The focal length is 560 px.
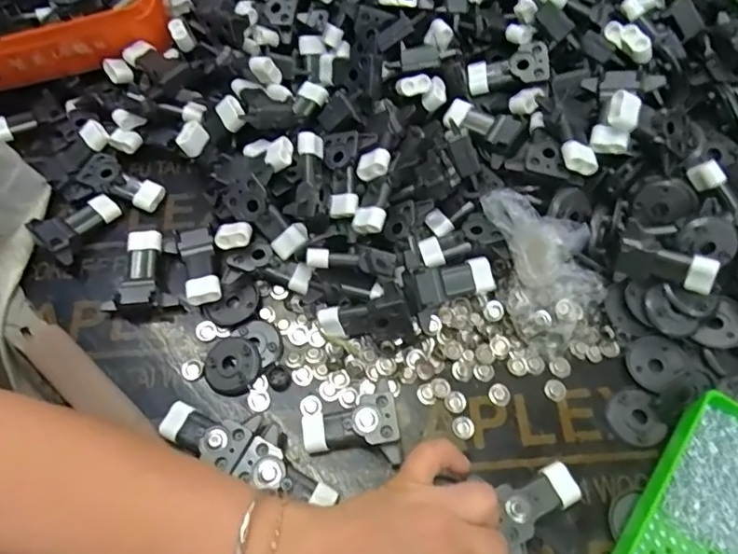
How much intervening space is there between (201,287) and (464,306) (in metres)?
0.20

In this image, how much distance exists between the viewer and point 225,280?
433 mm

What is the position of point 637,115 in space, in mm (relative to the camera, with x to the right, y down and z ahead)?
(191, -115, 395)

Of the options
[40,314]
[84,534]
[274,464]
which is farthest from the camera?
[40,314]

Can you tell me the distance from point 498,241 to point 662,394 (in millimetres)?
155

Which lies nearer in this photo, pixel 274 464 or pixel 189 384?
pixel 274 464

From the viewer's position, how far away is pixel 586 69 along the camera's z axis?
0.45m

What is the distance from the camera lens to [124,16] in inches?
18.97

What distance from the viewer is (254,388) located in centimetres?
40.6

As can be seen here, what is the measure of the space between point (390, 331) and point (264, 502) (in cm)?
15.3

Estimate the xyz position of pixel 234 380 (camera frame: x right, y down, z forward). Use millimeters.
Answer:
(-98, 75, 403)

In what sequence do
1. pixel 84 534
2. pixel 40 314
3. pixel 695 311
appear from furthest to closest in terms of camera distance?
1. pixel 40 314
2. pixel 695 311
3. pixel 84 534

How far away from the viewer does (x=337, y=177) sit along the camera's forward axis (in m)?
0.44

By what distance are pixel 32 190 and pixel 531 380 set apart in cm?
43.6

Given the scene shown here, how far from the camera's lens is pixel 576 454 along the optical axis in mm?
377

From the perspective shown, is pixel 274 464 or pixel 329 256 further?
pixel 329 256

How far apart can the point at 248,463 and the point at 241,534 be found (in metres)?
0.09

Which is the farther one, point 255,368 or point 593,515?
point 255,368

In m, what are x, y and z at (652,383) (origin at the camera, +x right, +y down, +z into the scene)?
(0.202, 0.076, 0.396)

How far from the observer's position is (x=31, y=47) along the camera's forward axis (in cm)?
48.0

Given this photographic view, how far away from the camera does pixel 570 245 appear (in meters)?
0.37

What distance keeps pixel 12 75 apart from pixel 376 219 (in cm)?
37.4

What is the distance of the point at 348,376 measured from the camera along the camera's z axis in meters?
0.41
